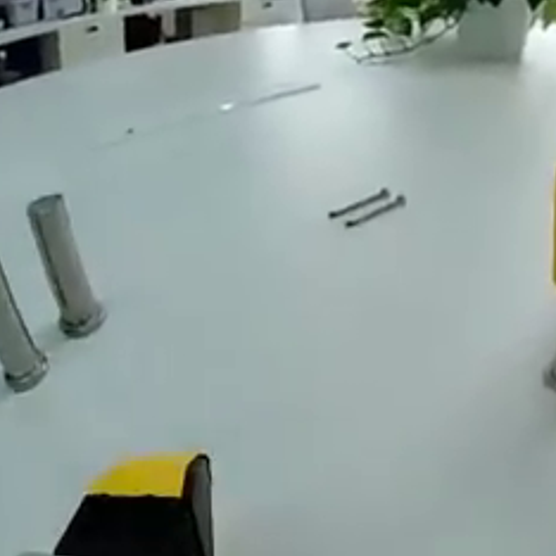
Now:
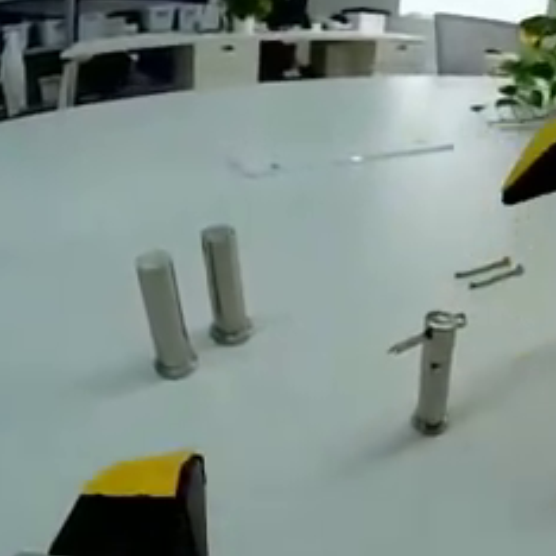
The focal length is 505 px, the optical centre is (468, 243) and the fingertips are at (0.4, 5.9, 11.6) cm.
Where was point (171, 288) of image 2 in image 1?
out of view
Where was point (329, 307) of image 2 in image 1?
[188, 272]
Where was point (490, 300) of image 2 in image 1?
[370, 238]
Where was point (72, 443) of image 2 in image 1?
out of view
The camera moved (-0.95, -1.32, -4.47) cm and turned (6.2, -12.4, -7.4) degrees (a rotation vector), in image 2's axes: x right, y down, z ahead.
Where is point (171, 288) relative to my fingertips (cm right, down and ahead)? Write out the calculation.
Same point in image 1: out of view, so can't triangulate
Depth ~ 21.4 cm
Right of the camera ~ -14.4 cm
Down from the camera ~ 2.2 cm
Offset = (right, down, depth) - fingertips = (-14.4, 2.2, 21.4) - (0.4, 5.9, 11.6) = (-14.8, -3.7, 9.8) cm
If I closed now, would that point be between the fingertips? no
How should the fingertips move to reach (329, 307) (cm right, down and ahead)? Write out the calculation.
Same point in image 1: (188, 272)
Lens distortion: too large to triangulate
Depth ~ 30.9 cm
Right of the camera ~ -8.8 cm
Down from the camera ~ 4.1 cm
Offset = (right, down, depth) - fingertips = (-8.8, 4.1, 30.9) - (0.4, 5.9, 11.6) = (-9.2, -1.8, 19.3) cm
If I closed now, would that point be between the fingertips? no
